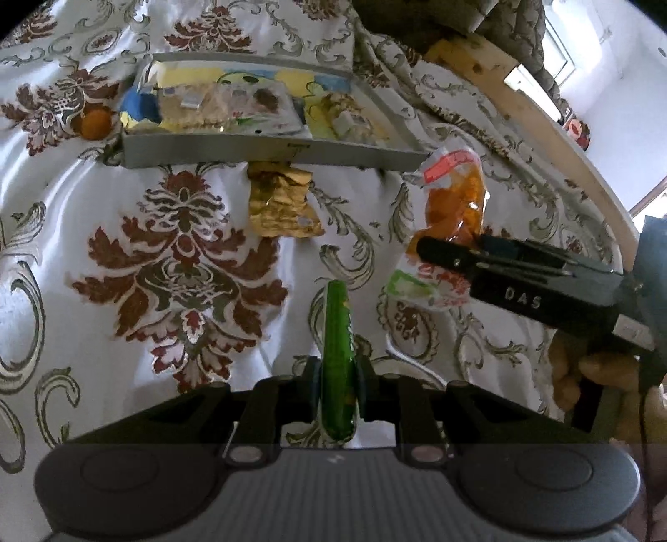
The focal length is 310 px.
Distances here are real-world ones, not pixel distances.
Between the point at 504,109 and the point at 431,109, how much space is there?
17.2 centimetres

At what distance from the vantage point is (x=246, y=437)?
0.065 metres

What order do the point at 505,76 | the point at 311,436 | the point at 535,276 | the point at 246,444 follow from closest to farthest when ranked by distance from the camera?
the point at 246,444 < the point at 535,276 < the point at 311,436 < the point at 505,76

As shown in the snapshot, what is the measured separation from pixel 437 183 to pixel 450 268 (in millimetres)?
92

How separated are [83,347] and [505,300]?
23.5 cm

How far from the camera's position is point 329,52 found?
19.66 inches

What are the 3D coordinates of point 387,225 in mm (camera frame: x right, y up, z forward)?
(53, 68, 326)

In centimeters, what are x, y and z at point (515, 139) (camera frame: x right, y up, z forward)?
(34.5, 29.1, 47.5)

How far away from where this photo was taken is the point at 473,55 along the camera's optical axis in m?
0.539

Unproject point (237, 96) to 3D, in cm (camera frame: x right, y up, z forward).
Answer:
(-12.4, 23.7, 31.4)

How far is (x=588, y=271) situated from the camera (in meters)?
0.168

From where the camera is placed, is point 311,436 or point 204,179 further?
point 204,179

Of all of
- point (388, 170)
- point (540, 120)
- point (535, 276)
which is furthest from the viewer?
point (540, 120)

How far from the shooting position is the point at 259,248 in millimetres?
245

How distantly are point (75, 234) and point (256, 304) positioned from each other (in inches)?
5.83

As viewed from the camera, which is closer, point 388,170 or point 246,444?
point 246,444

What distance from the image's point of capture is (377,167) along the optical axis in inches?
14.23

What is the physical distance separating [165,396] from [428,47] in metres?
0.910

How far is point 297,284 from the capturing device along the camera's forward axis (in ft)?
0.804

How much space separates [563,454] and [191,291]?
207 mm

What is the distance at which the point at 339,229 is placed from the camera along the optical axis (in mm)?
298

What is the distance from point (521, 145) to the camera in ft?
1.535

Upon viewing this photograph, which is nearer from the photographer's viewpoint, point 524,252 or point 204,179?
point 524,252
